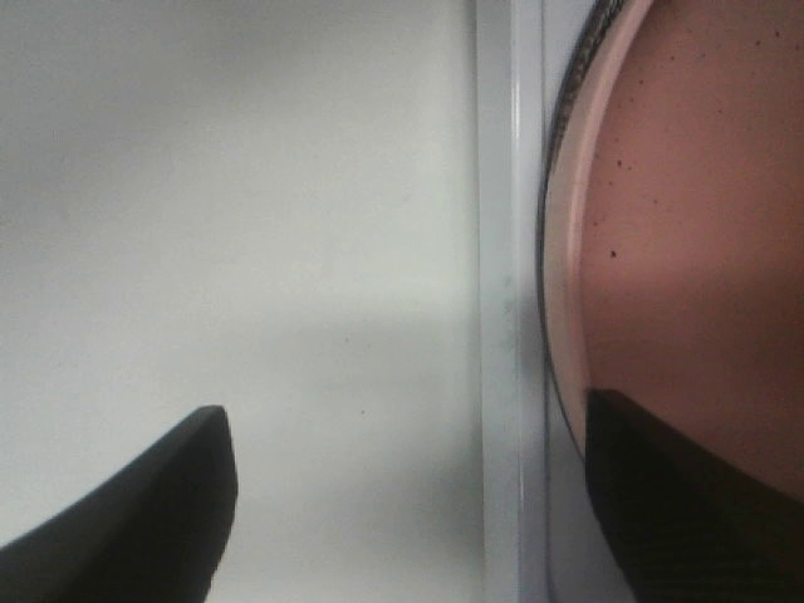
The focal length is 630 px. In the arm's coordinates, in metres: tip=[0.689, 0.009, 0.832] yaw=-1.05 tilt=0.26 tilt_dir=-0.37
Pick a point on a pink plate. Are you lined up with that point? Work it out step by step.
Pink plate: pixel (679, 228)
Spot straight below the gripper: (342, 323)
Offset right in the picture ≈ 0.080 m
Offset up in the picture ≈ 0.036 m
Picture right, in the arm's axes = (cos(yaw), sin(yaw)) = (cos(-1.05), sin(-1.05)) = (0.498, -0.867)
Picture up, in the arm's axes = (-sin(yaw), cos(yaw)) = (0.867, 0.498)
Move = offset right · picture right + offset up · picture up = 0.080 · (0.498, -0.867) + 0.036 · (0.867, 0.498) = (0.071, -0.051) m
Goal = tip + move = (0.689, 0.009) + (0.071, -0.051) = (0.760, -0.042) m
Length of the move = √(0.071² + (-0.051)²) = 0.087 m
Lined up (within 0.02 m)? 0.087 ≥ 0.02, so no
